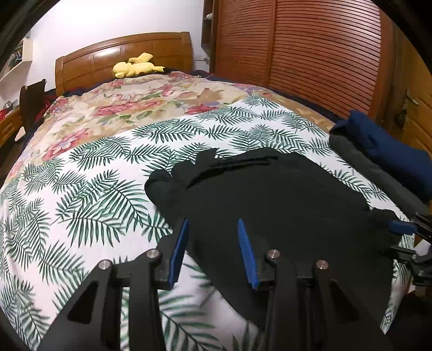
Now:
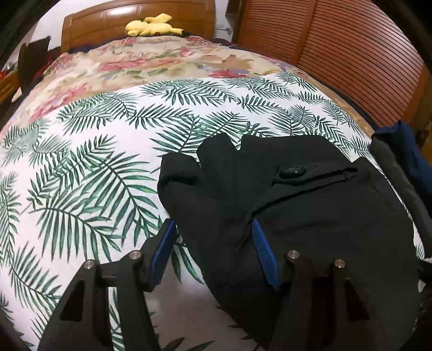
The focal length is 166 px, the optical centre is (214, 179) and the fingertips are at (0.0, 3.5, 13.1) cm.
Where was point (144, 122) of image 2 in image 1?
[137, 159]
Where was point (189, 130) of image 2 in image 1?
[167, 160]
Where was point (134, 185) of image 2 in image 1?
[133, 198]
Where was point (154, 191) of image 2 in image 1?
[146, 200]
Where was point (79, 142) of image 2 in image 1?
[92, 175]
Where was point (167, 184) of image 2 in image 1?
[149, 186]
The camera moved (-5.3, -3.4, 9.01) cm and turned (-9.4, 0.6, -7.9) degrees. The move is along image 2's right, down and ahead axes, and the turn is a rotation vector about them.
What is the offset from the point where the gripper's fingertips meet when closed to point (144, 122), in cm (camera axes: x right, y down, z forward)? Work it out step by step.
Match in image 1: (137, 159)
Lens distortion: too large to triangulate
Depth by eye: about 22.4 cm
Right of the camera: about -10.5 cm
Down from the camera: about -8.6 cm
Offset = (right, down, depth) - fingertips = (-10.5, -8.6, 22.4) - (0.0, 3.5, 13.1) = (-10.5, -12.1, 9.3) cm
Between the fingers? no
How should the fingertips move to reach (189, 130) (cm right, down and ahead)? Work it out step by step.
Match in image 1: (167, 160)
Lens distortion: small
Corrected for the turn = (167, 160) rotated by (9.4, -0.6, 7.9) degrees = (168, 125)
Shift in x = 168 - 189 = -21 px
Pixels from centre = 168 - 214 = -46 px
Depth = (focal length * move right - pixels from centre * move ahead) / shift = (166 * (-5.3) - (-46) * 9.01) / (-21) = (-879.8 - (-414.46)) / (-21) = -465.34 / (-21) = 22.2 cm
Right of the camera: about -3.5 cm
Down from the camera: about -6.9 cm
Offset = (right, down, depth) - fingertips = (-3.5, -6.9, 22.2) - (0.0, 3.5, 13.1) = (-3.5, -10.4, 9.1) cm
Between the fingers? no
